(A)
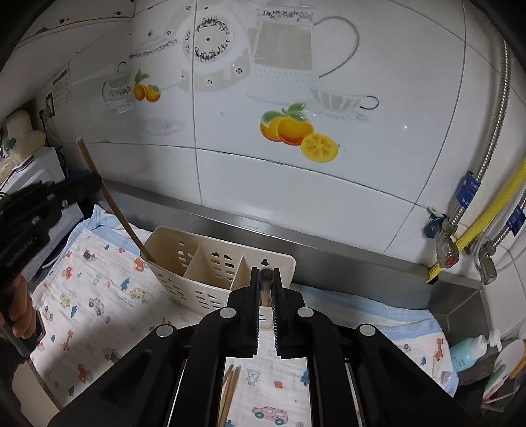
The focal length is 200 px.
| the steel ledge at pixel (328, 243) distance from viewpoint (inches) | 12.4 |
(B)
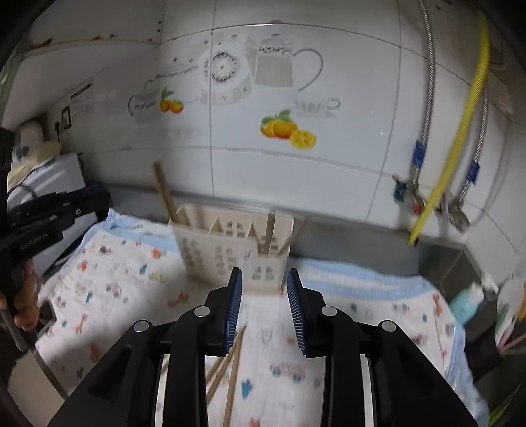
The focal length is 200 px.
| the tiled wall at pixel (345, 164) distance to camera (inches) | 13.1 |
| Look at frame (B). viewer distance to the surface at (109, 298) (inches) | 12.3 |
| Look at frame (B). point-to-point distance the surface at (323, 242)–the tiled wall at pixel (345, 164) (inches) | 6.5 |
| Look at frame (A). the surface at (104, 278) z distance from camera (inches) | 13.0 |
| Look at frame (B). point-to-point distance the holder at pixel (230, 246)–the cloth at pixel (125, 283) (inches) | 10.8 |
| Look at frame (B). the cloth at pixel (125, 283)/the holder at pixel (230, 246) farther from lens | cloth |
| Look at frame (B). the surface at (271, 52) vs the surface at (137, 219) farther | surface at (137, 219) |
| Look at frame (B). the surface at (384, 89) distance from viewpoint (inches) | 9.3 |
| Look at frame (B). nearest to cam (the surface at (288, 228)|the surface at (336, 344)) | surface at (336, 344) |
